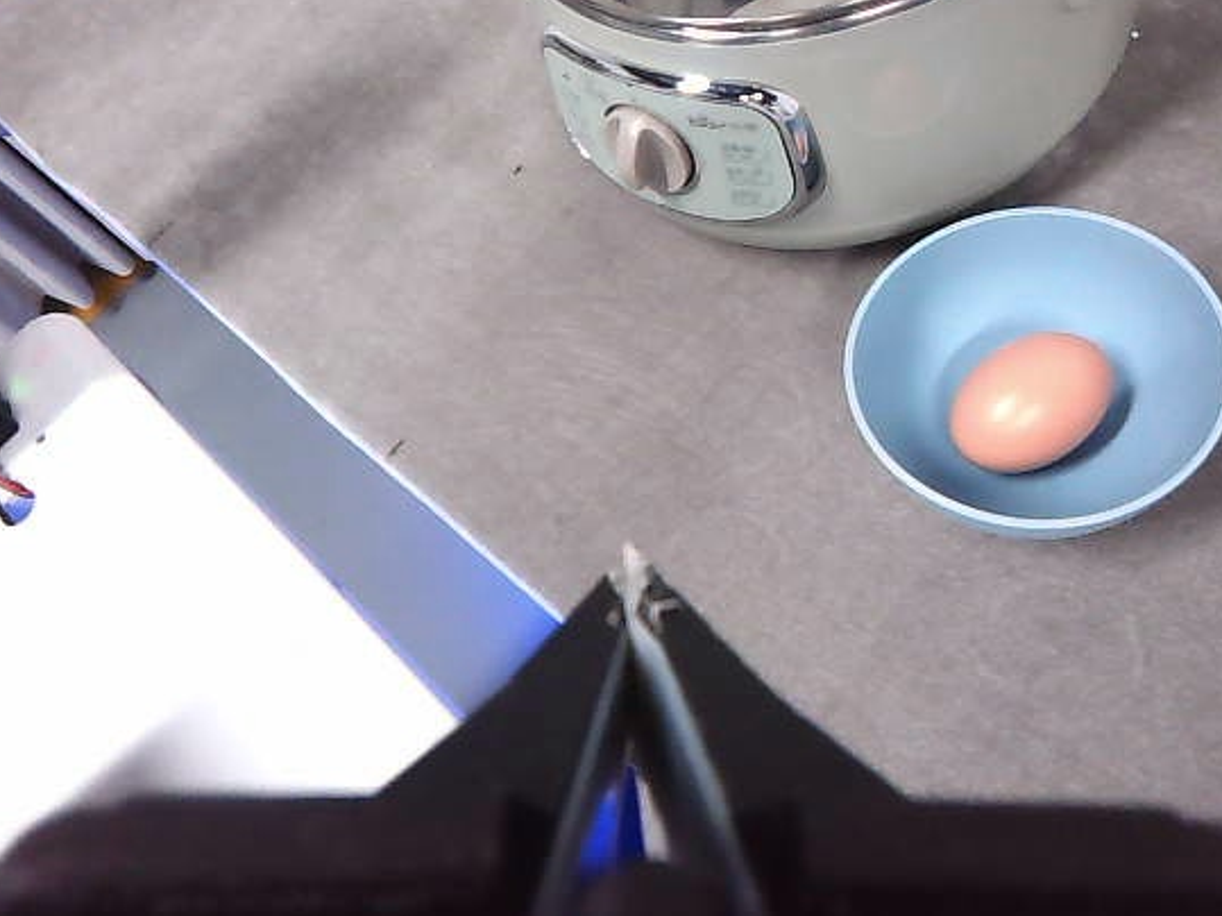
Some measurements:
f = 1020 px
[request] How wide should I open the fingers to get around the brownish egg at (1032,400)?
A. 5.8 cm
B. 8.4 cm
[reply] A.
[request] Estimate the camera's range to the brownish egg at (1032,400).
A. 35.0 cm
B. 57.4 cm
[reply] A.
